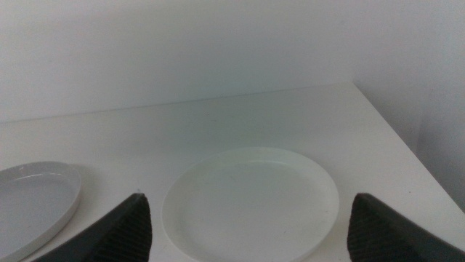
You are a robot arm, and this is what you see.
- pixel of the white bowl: column 250, row 204
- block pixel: Not in this picture.
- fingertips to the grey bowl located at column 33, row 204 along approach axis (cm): 25.3
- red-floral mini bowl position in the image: Red-floral mini bowl not visible.
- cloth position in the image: Not in this picture.
